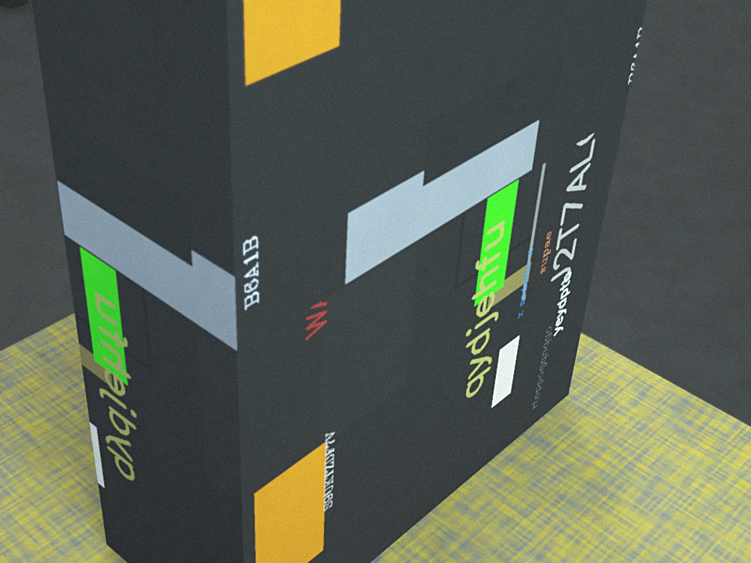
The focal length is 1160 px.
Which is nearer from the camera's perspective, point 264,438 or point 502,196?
point 264,438

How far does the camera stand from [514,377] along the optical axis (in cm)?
35.3

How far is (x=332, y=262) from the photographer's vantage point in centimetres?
25.1

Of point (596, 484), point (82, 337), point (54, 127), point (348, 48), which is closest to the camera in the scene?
point (348, 48)

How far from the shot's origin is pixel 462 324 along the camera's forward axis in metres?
0.31

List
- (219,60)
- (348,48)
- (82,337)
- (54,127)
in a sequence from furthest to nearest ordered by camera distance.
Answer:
(82,337) > (54,127) > (348,48) > (219,60)

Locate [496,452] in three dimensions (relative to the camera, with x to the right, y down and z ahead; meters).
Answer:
(0.039, 0.054, 0.369)

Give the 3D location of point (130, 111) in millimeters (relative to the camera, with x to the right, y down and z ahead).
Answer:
(-48, -33, 227)

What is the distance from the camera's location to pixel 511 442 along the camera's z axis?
37.4 cm

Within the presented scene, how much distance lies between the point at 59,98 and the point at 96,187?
20 millimetres

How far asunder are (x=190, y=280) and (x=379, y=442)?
0.09 metres

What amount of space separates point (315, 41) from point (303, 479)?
0.379ft

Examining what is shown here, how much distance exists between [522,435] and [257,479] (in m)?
0.14

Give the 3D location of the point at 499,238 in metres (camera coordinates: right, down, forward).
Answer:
(0.033, -0.011, 0.305)

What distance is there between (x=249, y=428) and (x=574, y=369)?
18.1 centimetres

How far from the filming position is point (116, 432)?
0.970 feet

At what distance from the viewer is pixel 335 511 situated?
11.91 inches

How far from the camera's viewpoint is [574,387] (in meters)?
0.40

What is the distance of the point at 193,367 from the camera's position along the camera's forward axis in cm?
25.4

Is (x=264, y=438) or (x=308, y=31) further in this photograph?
(x=264, y=438)

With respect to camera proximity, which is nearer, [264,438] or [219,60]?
[219,60]

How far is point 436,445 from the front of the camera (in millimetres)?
332

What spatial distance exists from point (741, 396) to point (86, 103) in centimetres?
157.5
